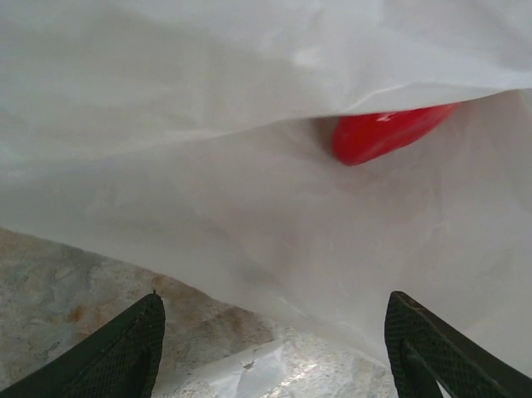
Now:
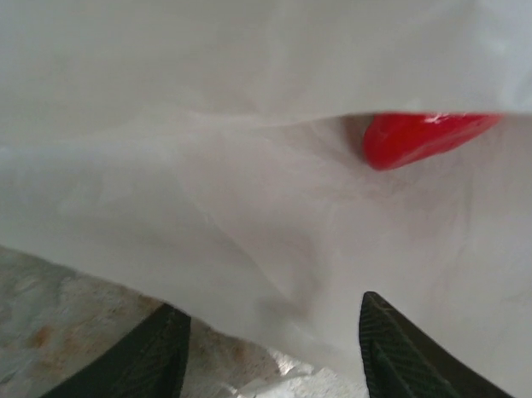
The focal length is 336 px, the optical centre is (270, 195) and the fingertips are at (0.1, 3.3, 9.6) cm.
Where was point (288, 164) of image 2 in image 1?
[268, 165]
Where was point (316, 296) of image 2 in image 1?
[298, 272]
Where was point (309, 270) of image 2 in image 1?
[291, 252]
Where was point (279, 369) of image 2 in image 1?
[273, 338]
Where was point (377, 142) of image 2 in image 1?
[341, 142]
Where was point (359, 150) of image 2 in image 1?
[330, 150]
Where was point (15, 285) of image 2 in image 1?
[55, 273]
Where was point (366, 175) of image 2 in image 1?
[340, 170]
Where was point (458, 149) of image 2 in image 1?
[418, 143]
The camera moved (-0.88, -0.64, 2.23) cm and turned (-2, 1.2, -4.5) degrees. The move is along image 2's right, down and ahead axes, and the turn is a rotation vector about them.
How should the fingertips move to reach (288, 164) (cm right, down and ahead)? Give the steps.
In image 1: (268, 165)
Lens distortion: small
Without the rotation = (268, 165) rotated by (2, -1.2, 4.5) degrees = (264, 153)
Shift in x = 264 - 288 = -24 px
Pixels from centre = 264 - 270 = -6 px
Depth = (focal length * move right - pixels from centre * move ahead) / shift = (336 * (-0.88) - (-6) * 2.23) / (-24) = (-295.68 - (-13.38)) / (-24) = -282.3 / (-24) = 11.8 cm
Right of the camera = (x - centre x) * depth / focal length = (288 - 270) * 11.8 / 336 = 0.6 cm
Down from the camera = (y - centre y) * depth / focal length = (164 - 195) * 11.8 / 336 = -1.1 cm
Offset = (right, down, depth) - fingertips = (0.6, -1.1, 11.8) - (0.1, 3.3, 9.6) = (0.5, -4.4, 2.2) cm
If I closed now, would that point be between the fingertips? no
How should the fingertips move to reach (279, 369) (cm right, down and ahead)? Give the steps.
In image 1: (273, 338)
Lens distortion: small
Without the rotation = (273, 338) rotated by (2, -1.2, 4.5) degrees = (255, 324)
Shift in y = 324 - 369 = -45 px
Pixels from centre = 324 - 195 = 129 px
Depth = (focal length * move down - pixels from centre * move ahead) / shift = (336 * (-0.64) - 129 * 2.23) / (-45) = (-215.04 - 287.67) / (-45) = -502.71 / (-45) = 11.2 cm
Right of the camera = (x - centre x) * depth / focal length = (279 - 270) * 11.2 / 336 = 0.3 cm
Down from the camera = (y - centre y) * depth / focal length = (369 - 195) * 11.2 / 336 = 5.8 cm
Offset = (right, down, depth) - fingertips = (0.3, 5.8, 11.2) - (0.1, 3.3, 9.6) = (0.2, 2.5, 1.6) cm
If I closed now, would that point be between the fingertips? no
